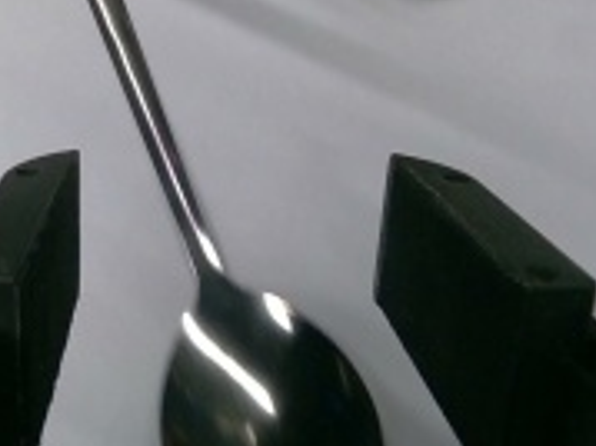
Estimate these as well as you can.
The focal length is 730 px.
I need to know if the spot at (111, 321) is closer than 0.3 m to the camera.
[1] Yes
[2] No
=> [1]
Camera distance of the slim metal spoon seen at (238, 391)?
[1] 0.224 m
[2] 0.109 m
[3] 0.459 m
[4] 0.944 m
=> [2]
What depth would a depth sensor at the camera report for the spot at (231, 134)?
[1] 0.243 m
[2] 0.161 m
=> [2]
